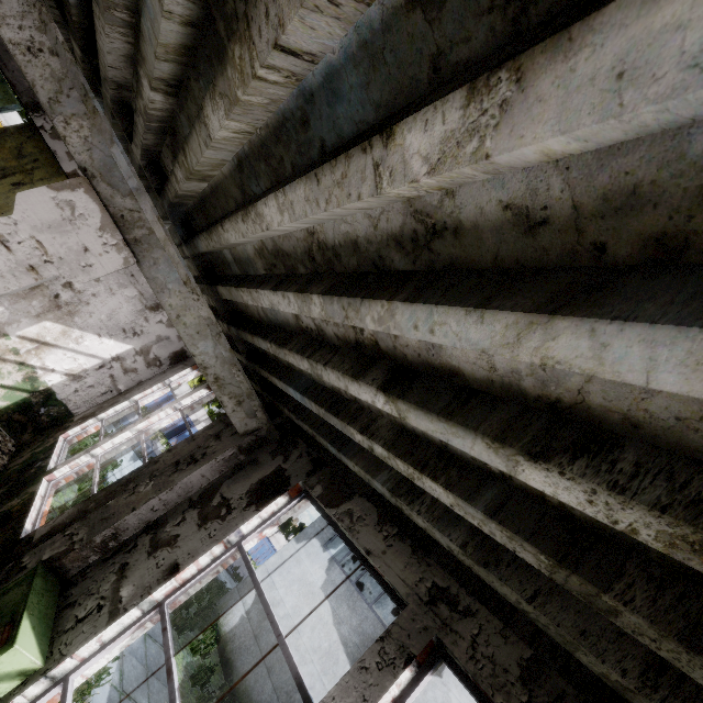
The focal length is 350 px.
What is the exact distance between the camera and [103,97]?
11.9 ft

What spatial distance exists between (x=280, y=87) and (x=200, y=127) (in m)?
0.83

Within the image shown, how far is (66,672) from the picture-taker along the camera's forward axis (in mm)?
2881

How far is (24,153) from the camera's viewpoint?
7.54 meters

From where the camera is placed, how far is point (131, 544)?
381cm

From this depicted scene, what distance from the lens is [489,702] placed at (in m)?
1.90

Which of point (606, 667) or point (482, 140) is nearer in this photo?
point (482, 140)

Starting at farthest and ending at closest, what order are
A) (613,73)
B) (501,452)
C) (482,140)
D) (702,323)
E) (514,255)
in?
(501,452) > (514,255) > (482,140) > (702,323) > (613,73)

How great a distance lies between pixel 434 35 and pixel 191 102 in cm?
209

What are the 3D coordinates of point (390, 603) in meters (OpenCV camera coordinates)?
(2.20, 14.22, 19.83)

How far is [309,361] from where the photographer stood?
2.54m

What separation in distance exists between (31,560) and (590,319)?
5467 mm

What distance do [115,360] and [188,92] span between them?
27.5ft

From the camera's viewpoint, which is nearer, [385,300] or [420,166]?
[420,166]

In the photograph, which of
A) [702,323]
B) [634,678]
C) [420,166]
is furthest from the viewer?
[634,678]

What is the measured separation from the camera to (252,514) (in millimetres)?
3588

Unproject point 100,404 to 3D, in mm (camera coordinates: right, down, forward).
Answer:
(-6198, 1316, 8680)

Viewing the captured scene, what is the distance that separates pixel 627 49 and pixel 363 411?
7.38 ft

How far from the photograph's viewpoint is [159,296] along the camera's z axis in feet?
12.4

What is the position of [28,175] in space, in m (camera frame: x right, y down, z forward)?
(-7.02, -3.83, 7.63)

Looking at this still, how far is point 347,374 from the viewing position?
82.4 inches

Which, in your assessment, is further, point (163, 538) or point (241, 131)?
point (163, 538)

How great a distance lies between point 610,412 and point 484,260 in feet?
1.90
